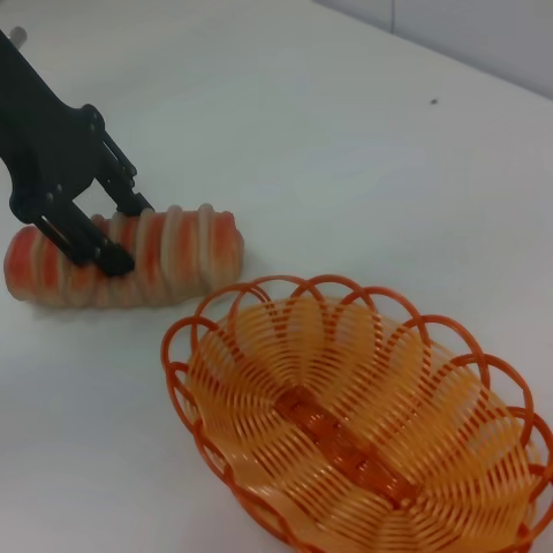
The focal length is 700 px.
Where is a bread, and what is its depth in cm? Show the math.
Position in the image: (179, 244)
Edges: (5, 276), (243, 247)
Span in pixels = sqrt((243 - 5)**2 + (276 - 247)**2) = 240 px
Physical span ~ 14.0 cm
Depth = focal length * physical span / span in pixels = 700 * 14.0 / 240 = 40.8 cm
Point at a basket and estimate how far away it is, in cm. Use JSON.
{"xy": [356, 427], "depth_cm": 31.9}
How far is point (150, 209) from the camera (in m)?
0.425
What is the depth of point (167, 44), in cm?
67.8
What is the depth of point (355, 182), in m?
0.465
